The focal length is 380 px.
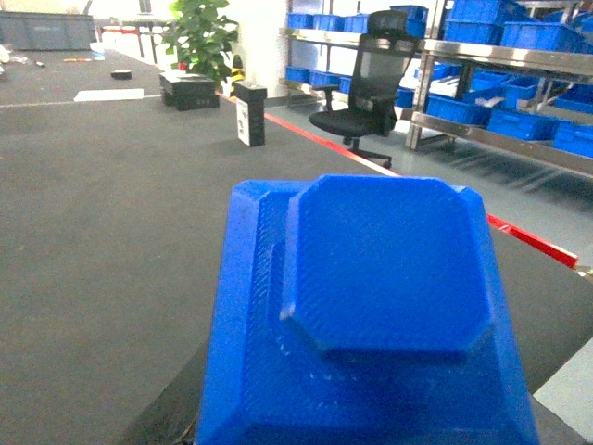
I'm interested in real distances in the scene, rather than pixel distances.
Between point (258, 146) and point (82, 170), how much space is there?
1.216 ft

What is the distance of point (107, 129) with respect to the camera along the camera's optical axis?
97.3 centimetres

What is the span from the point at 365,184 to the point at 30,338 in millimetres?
421

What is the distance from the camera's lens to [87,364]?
0.339m

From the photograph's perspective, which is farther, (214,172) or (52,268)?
(214,172)

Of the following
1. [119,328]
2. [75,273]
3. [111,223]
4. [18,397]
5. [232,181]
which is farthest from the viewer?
[232,181]

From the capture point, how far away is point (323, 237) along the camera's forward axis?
61 mm

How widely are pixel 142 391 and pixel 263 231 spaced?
31.3cm

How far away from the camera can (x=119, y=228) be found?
0.550 m

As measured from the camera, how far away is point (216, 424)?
57 mm

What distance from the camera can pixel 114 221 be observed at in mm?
569

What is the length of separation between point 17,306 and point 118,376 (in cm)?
16.6

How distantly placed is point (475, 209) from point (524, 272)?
50.8 cm

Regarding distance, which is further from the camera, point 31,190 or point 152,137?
point 152,137

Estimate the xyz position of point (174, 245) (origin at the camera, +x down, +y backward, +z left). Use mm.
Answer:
(18, -514, 179)

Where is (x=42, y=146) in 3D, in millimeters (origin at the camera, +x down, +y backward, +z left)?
(-193, -843, 595)

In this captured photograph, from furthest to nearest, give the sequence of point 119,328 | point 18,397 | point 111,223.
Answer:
1. point 111,223
2. point 119,328
3. point 18,397

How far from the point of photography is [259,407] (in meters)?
0.057

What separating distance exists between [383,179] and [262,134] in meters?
0.867

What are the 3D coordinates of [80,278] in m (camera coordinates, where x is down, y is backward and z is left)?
(0.056, -0.445, 0.268)

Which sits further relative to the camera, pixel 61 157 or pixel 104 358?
pixel 61 157

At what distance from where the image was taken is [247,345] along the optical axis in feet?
0.201

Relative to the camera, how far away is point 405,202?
2.56 inches
